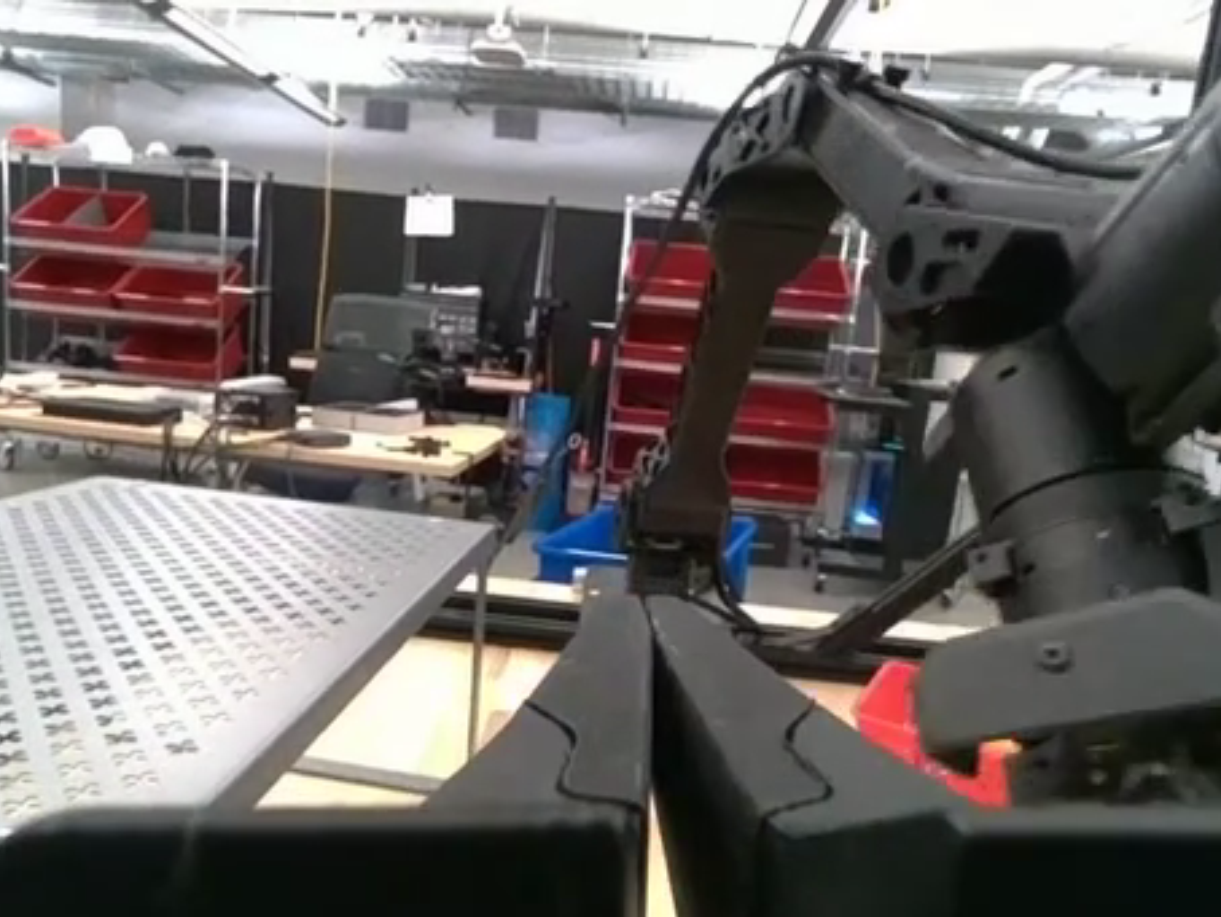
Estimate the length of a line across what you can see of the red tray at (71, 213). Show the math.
Actual span: about 62.9 cm
Edge pixels: (23, 209), (149, 222)
Apparent span = sqrt((149 - 23)^2 + (222 - 209)^2) = 127 px
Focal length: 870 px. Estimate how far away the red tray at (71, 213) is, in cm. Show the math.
Depth = focal length * actual span / apparent span = 870 * 62.9 / 127 = 430.9 cm
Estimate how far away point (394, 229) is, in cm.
467.5
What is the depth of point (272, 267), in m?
4.632
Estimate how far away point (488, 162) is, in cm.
482.8
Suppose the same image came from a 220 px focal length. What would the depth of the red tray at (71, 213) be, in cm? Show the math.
Depth = focal length * actual span / apparent span = 220 * 62.9 / 127 = 109.0 cm
